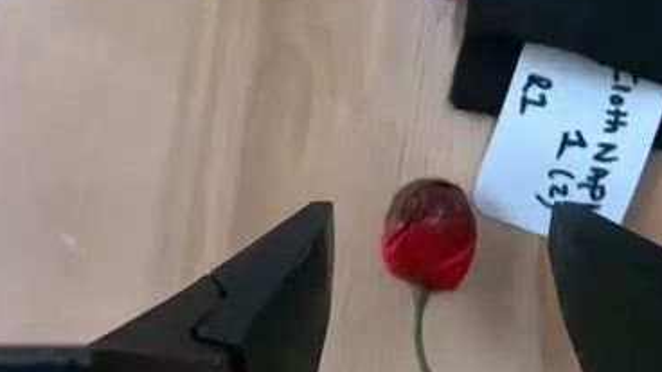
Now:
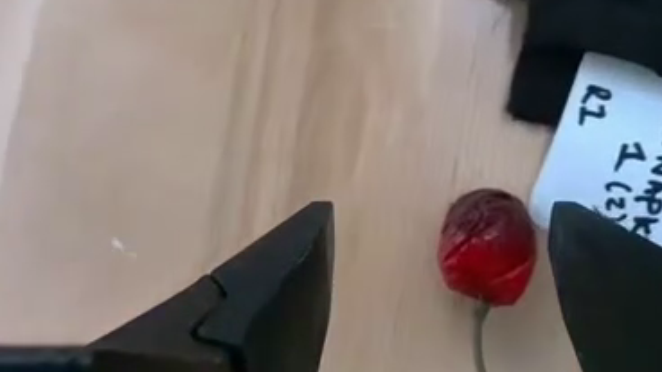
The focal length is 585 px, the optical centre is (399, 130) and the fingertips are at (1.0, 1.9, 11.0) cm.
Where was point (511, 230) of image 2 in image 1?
[452, 218]
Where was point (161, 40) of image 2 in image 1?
[108, 39]
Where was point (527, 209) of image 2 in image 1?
[470, 197]
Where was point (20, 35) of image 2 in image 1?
out of view
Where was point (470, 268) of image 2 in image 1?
[410, 255]
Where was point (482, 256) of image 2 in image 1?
[422, 243]
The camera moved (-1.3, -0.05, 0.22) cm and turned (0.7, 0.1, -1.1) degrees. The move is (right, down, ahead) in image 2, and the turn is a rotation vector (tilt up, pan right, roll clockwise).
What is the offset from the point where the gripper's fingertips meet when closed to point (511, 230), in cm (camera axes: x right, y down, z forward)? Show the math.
Match in image 1: (452, 218)
Lens distortion: small
With the camera's turn undone = (452, 218) rotated by (-0.7, -0.1, 1.1) degrees = (449, 226)
Disparity in x = 449 - 511 = -62 px
Pixels from centre = 449 - 399 = 50 px
Depth = (focal length * move right - pixels from centre * move ahead) / disparity = (585 * (-1.3) - 50 * 0.22) / (-62) = (-760.5 - 11) / (-62) = -771.5 / (-62) = 12.4 cm
Right of the camera = (x - centre x) * depth / focal length = (511 - 399) * 12.4 / 585 = 2.4 cm
Down from the camera = (y - centre y) * depth / focal length = (230 - 130) * 12.4 / 585 = 2.1 cm
From the fingertips = (right, down, depth) - fingertips = (2.4, 2.1, 12.4) - (1.0, 1.9, 11.0) = (1.4, 0.2, 1.4) cm
If I closed now, would that point be between the fingertips? maybe
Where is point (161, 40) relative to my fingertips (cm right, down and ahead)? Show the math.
Match in image 1: (108, 39)
Lens distortion: small
With the camera's turn undone = (108, 39) rotated by (-0.7, -0.1, 1.1) degrees = (109, 41)
Disparity in x = 109 - 161 = -52 px
Pixels from centre = 109 - 399 = -290 px
Depth = (focal length * move right - pixels from centre * move ahead) / disparity = (585 * (-1.3) - (-290) * 0.22) / (-52) = (-760.5 - (-63.8)) / (-52) = -696.7 / (-52) = 13.4 cm
Right of the camera = (x - centre x) * depth / focal length = (161 - 399) * 13.4 / 585 = -5.5 cm
Down from the camera = (y - centre y) * depth / focal length = (40 - 130) * 13.4 / 585 = -2.1 cm
From the fingertips = (right, down, depth) - fingertips = (-5.5, -2.1, 13.4) - (1.0, 1.9, 11.0) = (-6.5, -4.0, 2.4) cm
If I closed now, would that point be between the fingertips? no
